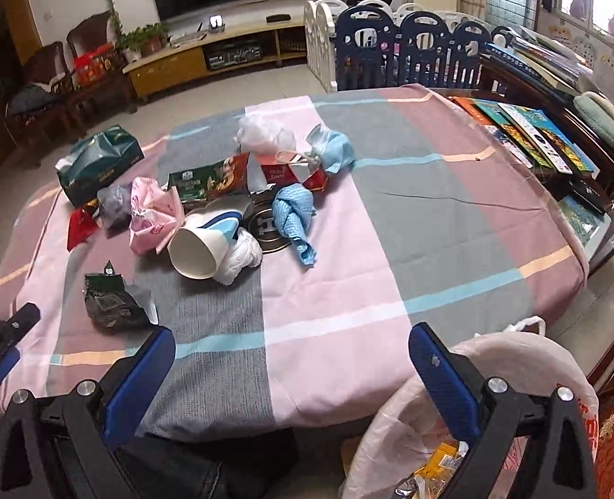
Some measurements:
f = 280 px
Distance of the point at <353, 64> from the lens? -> 1304mm
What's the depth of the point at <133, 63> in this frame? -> 1558mm
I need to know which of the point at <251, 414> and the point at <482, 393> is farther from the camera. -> the point at <251, 414>
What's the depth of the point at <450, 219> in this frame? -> 305mm
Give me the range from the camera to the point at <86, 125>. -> 1790mm
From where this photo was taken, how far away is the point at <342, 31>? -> 1136mm
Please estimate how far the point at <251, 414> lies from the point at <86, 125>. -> 2811mm
